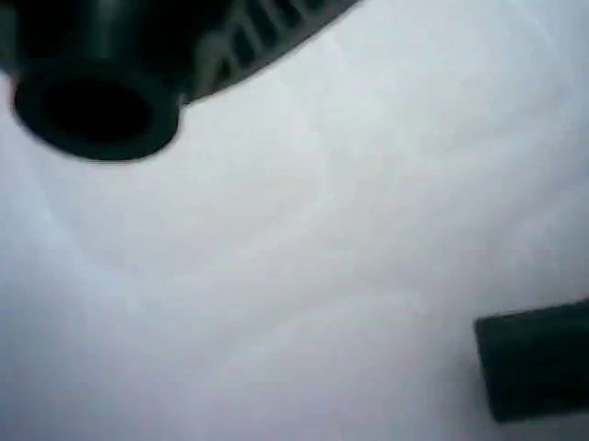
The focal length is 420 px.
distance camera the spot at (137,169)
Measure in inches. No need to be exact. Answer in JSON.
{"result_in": 7}

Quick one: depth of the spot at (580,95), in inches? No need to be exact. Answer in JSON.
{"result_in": 7}

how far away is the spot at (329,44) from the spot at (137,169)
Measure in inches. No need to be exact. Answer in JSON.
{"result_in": 4}

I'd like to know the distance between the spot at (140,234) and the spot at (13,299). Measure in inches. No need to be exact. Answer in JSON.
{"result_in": 3}

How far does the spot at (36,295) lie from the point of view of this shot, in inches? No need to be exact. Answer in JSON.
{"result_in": 8}

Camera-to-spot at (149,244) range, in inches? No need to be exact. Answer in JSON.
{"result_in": 8}

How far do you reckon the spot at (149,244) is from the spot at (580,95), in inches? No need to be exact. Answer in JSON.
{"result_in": 8}

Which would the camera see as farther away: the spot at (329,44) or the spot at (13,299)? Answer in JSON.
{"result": "spot at (13,299)"}

